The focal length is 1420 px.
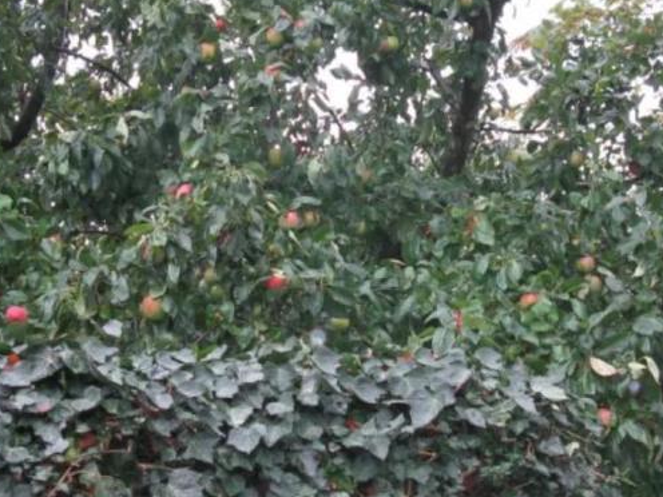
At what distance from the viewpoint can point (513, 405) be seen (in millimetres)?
3841

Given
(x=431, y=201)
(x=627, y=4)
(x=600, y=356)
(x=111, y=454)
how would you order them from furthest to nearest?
1. (x=627, y=4)
2. (x=431, y=201)
3. (x=600, y=356)
4. (x=111, y=454)

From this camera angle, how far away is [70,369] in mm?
3462

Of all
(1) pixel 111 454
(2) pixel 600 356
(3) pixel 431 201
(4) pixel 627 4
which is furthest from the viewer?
(4) pixel 627 4

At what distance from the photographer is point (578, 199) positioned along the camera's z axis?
5.10 meters

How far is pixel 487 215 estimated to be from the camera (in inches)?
199

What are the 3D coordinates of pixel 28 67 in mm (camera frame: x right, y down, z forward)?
(-1266, -759, 5988)

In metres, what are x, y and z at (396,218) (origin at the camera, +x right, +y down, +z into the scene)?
(0.25, -0.12, 5.47)

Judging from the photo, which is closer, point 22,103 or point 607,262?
point 607,262

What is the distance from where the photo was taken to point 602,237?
16.7 ft

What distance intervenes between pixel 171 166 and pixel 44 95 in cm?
102

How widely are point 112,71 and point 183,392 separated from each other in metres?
2.82

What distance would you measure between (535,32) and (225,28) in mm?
2115

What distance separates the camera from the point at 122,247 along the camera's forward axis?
14.9 feet

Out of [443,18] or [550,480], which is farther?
[443,18]

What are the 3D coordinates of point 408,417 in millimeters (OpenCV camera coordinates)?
(203, 444, 3758)

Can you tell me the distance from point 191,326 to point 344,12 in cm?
146

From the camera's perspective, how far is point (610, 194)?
5058mm

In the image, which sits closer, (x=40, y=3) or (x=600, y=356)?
(x=600, y=356)

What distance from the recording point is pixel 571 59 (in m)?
6.10

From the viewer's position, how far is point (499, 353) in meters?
4.07

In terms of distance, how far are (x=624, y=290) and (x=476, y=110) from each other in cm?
159

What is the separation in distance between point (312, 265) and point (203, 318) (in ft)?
1.32
